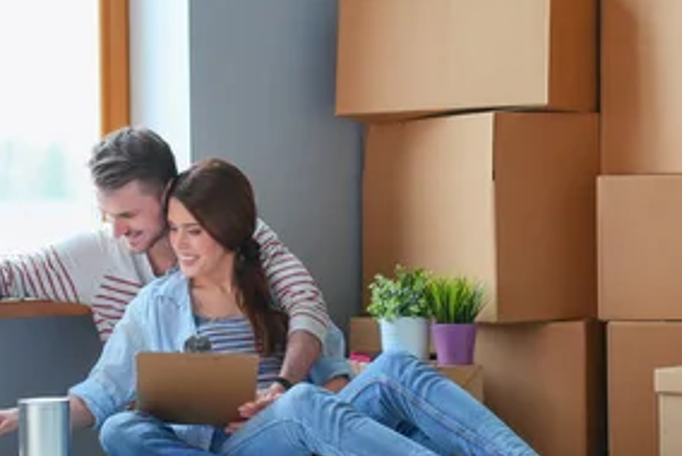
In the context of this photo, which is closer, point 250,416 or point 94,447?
point 250,416

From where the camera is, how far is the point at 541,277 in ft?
11.1

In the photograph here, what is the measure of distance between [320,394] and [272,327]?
40 centimetres

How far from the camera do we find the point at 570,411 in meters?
3.39

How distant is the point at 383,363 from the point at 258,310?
14.7 inches

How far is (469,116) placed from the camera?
3.37 m

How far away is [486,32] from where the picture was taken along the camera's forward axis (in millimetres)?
3370

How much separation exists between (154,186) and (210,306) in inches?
10.0

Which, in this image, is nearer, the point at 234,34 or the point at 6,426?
the point at 6,426

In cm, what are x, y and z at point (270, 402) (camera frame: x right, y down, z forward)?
(-12, 28, 268)

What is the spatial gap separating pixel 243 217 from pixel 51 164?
2.26ft

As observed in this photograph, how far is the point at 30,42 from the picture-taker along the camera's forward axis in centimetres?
339

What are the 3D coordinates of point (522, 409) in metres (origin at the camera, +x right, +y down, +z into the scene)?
(0.38, 0.38, 3.43)

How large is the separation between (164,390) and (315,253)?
3.33 ft

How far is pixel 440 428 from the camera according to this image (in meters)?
2.60

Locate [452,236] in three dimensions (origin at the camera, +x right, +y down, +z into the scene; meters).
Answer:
(0.23, 0.02, 3.42)

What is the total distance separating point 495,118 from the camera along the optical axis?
130 inches

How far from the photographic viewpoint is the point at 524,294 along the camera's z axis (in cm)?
336

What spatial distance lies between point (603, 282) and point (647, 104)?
1.23 feet

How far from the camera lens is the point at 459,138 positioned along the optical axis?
11.1ft

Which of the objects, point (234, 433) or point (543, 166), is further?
point (543, 166)
